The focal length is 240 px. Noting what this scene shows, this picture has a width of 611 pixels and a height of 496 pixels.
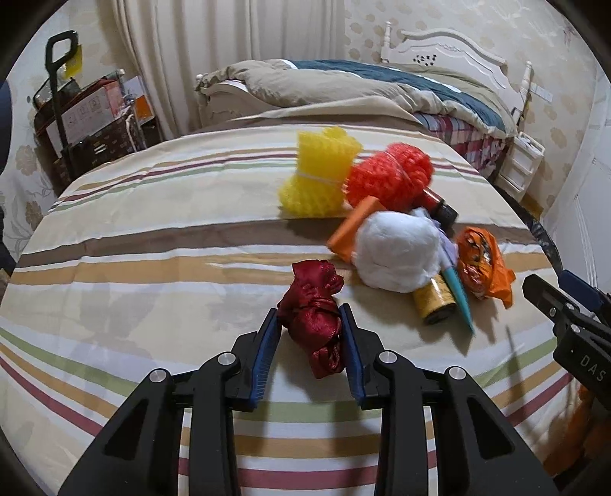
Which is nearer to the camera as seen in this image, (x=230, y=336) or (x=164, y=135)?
(x=230, y=336)

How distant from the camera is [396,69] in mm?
1412

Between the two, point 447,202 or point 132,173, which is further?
point 132,173

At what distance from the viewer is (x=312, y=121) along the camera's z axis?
341 millimetres

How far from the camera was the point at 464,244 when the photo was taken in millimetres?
137

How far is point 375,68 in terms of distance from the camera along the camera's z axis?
121.6 cm

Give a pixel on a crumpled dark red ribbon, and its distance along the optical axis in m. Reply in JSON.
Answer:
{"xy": [314, 325], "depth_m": 0.098}

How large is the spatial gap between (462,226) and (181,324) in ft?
0.82

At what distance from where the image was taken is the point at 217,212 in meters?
0.20

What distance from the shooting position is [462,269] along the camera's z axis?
0.441 feet

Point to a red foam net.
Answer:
(388, 175)

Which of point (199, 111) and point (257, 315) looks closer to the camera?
point (257, 315)

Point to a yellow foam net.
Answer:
(317, 175)

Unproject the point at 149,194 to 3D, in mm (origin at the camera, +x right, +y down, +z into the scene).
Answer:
(-187, -74, 226)

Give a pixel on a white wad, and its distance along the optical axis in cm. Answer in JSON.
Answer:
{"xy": [396, 252], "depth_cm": 12.3}

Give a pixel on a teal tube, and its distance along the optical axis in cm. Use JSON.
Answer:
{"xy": [460, 297], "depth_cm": 11.9}

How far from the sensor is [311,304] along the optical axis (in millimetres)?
104

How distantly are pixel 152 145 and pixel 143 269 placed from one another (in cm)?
176.2

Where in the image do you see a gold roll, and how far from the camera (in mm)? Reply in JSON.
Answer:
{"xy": [435, 301], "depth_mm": 120}

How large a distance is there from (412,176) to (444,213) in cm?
5.0

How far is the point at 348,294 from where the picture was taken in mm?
148

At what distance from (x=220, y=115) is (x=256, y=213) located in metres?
1.28

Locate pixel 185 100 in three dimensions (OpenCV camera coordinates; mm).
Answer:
(-931, -1202, 1325)
